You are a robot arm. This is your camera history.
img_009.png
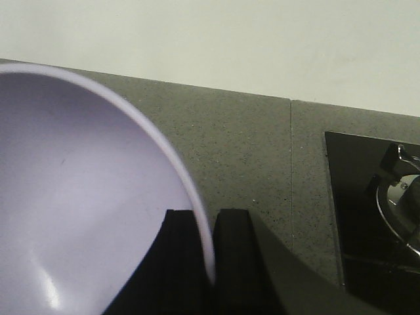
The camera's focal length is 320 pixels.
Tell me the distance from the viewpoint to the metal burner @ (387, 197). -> about 466 mm
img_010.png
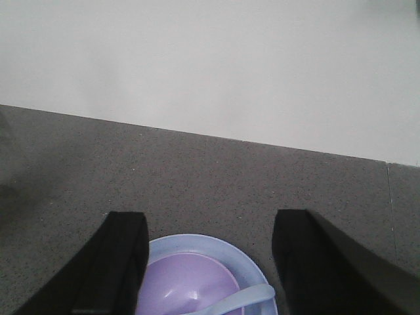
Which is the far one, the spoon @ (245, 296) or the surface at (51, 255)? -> the surface at (51, 255)
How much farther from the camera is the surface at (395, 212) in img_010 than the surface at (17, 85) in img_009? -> 385 mm
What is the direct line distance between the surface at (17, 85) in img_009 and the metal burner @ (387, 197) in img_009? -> about 488 mm
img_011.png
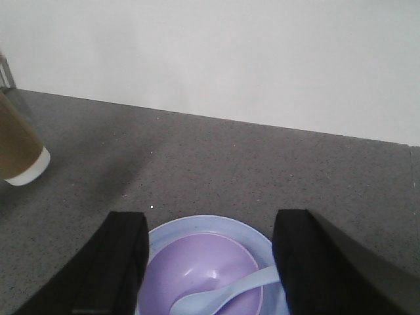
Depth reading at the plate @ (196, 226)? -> about 453 mm
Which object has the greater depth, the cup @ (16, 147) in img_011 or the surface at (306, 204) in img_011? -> the surface at (306, 204) in img_011
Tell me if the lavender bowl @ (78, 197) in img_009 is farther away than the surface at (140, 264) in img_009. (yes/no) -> yes
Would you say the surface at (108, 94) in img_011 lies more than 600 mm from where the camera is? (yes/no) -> yes
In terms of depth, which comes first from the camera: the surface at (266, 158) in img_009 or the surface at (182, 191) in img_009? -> the surface at (182, 191) in img_009
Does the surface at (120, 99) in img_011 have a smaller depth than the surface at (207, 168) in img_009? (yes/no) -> no
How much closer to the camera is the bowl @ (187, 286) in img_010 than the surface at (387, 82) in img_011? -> 145 mm
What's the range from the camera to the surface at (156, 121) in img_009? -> about 598 mm
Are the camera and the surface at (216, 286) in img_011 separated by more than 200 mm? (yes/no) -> yes
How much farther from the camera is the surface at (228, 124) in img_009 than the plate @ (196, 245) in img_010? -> 155 mm
